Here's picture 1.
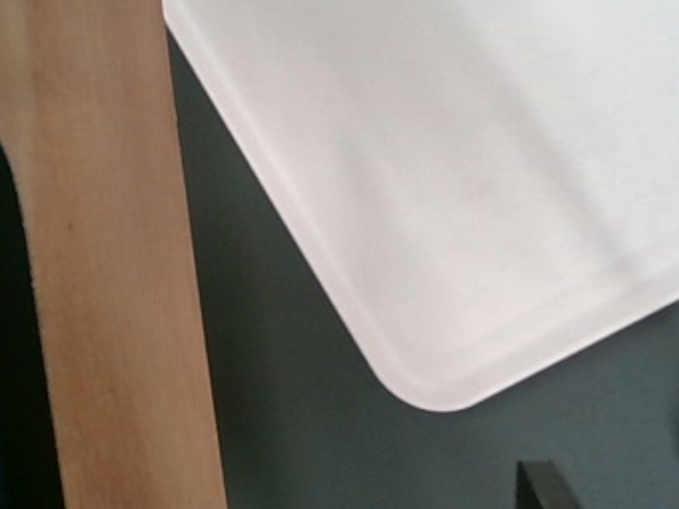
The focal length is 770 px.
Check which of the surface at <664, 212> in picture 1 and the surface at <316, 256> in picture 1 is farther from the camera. Between the surface at <316, 256> in picture 1 and the surface at <664, 212> in picture 1, the one that lies farther from the camera is the surface at <316, 256> in picture 1.
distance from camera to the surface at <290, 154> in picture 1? The estimated depth of the surface at <290, 154> in picture 1 from the camera is 379 mm.
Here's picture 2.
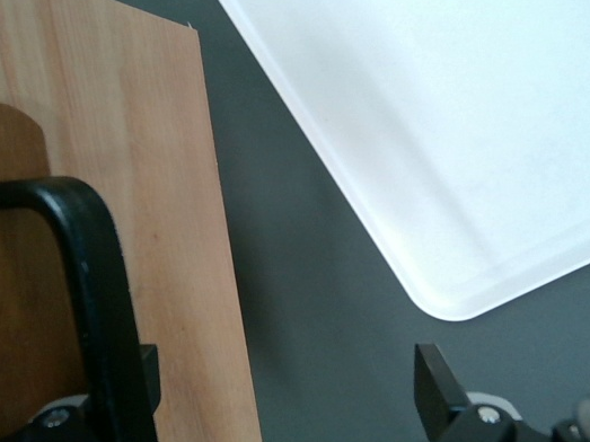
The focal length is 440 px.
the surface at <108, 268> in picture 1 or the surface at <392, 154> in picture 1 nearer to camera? For the surface at <108, 268> in picture 1 versus the surface at <392, 154> in picture 1, closer to the camera is the surface at <108, 268> in picture 1.
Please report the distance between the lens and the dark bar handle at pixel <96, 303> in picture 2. The camera sees the dark bar handle at pixel <96, 303> in picture 2 at a depth of 109 mm.
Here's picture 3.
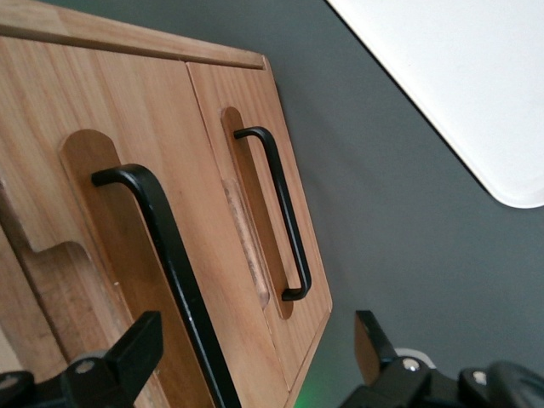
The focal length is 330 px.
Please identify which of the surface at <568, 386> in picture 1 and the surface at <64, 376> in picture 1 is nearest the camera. Depth-wise, of the surface at <568, 386> in picture 1 and the surface at <64, 376> in picture 1, the nearer is the surface at <64, 376> in picture 1.
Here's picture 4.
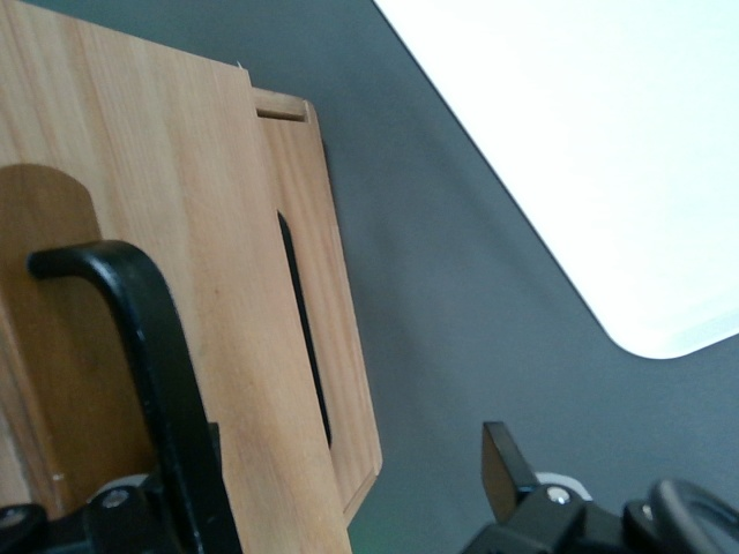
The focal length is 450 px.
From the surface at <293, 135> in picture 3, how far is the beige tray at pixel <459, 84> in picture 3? The direct distance between the surface at <293, 135> in picture 3 and the beige tray at pixel <459, 84> in picture 3 works out to 184 mm.
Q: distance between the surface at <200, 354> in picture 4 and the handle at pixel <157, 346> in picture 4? From the surface at <200, 354> in picture 4 to the handle at pixel <157, 346> in picture 4 it is 69 mm.
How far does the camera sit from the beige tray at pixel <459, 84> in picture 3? Along the camera's viewing axis, the beige tray at pixel <459, 84> in picture 3 is 320 mm out.
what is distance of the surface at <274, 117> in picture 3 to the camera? The surface at <274, 117> in picture 3 lies at roughly 375 mm from the camera.
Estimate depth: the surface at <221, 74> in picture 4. The estimated depth of the surface at <221, 74> in picture 4 from the camera is 206 mm.
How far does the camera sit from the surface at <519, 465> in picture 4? The range from the camera to the surface at <519, 465> in picture 4 is 111 mm.
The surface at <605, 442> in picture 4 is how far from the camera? The surface at <605, 442> in picture 4 appears at a camera distance of 340 mm.
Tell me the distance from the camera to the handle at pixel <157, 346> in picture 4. The distance from the camera to the handle at pixel <157, 346> in picture 4 is 107 mm.
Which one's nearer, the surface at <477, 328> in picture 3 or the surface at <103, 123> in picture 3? Comparing the surface at <477, 328> in picture 3 with the surface at <103, 123> in picture 3, the nearer to the camera is the surface at <103, 123> in picture 3.
